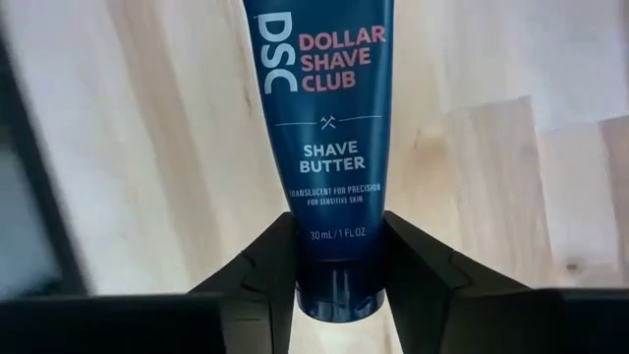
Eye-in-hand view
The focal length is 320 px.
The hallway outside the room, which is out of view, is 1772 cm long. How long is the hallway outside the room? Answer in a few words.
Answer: 1772 cm
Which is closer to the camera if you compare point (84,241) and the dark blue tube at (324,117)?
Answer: dark blue tube at (324,117)
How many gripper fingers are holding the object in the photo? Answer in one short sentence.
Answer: There are two gripper fingers.
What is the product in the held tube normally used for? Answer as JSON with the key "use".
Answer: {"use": "shaving"}
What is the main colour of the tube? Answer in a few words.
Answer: Dark blue
